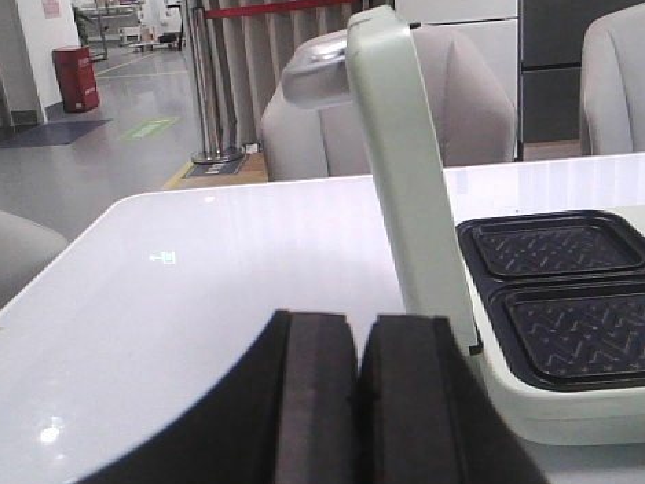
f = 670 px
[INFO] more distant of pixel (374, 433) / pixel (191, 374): pixel (191, 374)
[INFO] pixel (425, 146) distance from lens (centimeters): 29.4
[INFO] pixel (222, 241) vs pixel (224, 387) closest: pixel (224, 387)
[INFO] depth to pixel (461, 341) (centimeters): 33.2
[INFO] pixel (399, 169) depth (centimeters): 30.0
